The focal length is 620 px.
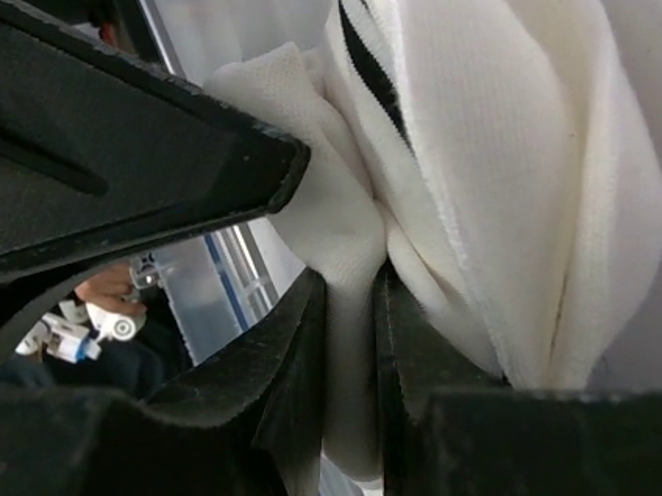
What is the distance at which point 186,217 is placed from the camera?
108 mm

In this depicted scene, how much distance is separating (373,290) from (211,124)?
47mm

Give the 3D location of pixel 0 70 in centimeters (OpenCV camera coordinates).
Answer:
(-5.7, -3.1, 10.8)

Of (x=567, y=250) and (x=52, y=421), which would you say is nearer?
(x=52, y=421)

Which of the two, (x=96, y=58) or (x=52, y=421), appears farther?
(x=96, y=58)

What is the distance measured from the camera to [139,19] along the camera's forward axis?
0.997ft

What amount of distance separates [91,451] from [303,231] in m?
0.10

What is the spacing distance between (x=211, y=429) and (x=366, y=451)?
9.3 cm

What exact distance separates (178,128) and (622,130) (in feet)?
0.23

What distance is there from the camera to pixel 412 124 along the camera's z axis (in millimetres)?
75

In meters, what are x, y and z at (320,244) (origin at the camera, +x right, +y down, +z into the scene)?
(-0.002, -0.001, 0.130)

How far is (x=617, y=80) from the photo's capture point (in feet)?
0.23

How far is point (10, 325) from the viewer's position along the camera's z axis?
178 mm

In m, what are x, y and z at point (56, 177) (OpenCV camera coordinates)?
(-0.048, -0.013, 0.110)

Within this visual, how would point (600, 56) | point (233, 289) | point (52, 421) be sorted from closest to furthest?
point (52, 421) → point (600, 56) → point (233, 289)

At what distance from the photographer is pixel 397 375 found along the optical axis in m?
0.08

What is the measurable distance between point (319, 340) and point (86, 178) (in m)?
0.05

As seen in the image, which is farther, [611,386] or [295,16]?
[295,16]

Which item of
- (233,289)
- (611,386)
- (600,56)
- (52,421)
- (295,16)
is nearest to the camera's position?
(52,421)

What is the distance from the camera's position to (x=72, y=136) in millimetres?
109

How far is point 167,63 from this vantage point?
0.960ft

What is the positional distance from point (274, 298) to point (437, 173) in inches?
8.48

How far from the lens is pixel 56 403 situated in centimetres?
3.6
